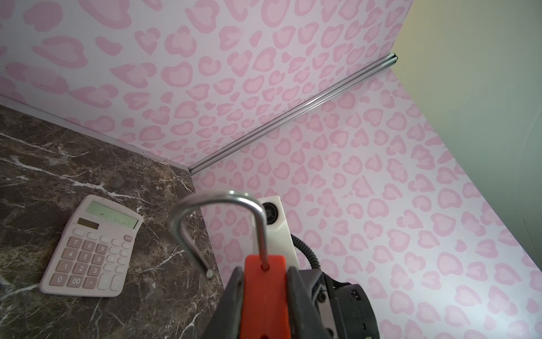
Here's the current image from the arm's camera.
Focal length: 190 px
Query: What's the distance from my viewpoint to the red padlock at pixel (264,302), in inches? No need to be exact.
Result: 3
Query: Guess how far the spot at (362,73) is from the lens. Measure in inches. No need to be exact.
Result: 30
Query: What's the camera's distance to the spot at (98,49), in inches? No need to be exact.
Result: 13
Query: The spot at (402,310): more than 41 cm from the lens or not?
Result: Yes.
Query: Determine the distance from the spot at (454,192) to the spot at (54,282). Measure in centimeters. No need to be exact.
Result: 103
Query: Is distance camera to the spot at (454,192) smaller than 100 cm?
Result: Yes.
